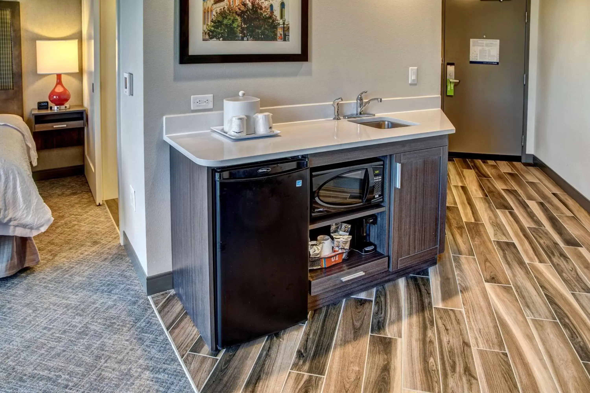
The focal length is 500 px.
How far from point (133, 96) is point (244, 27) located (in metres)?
0.67

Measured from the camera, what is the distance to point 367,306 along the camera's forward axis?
2.56 m

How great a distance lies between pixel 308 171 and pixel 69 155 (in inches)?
139

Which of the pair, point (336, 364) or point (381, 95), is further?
point (381, 95)

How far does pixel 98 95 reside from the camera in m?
3.89

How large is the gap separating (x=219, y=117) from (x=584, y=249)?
2458mm

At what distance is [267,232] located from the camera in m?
2.14

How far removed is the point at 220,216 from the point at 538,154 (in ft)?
14.7

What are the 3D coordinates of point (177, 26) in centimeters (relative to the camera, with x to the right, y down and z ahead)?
(-56, -81, 239)

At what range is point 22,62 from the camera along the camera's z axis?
176 inches

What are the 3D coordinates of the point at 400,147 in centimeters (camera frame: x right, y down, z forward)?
(54, -25, 260)

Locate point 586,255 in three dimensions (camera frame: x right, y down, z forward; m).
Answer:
(1.82, 0.37, 3.15)

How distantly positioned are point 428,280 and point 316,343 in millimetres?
909

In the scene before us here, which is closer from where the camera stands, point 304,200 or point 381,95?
point 304,200

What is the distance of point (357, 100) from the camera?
304 cm

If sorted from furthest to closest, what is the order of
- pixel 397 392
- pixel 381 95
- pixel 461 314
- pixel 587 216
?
pixel 587 216 → pixel 381 95 → pixel 461 314 → pixel 397 392

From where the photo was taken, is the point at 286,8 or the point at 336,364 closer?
the point at 336,364

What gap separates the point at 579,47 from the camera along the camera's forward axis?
425cm

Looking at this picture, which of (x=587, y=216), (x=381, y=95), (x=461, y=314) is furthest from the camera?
(x=587, y=216)

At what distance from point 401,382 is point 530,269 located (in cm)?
142

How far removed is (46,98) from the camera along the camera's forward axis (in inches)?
183

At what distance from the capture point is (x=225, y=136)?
95.5 inches

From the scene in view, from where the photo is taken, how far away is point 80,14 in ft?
15.3
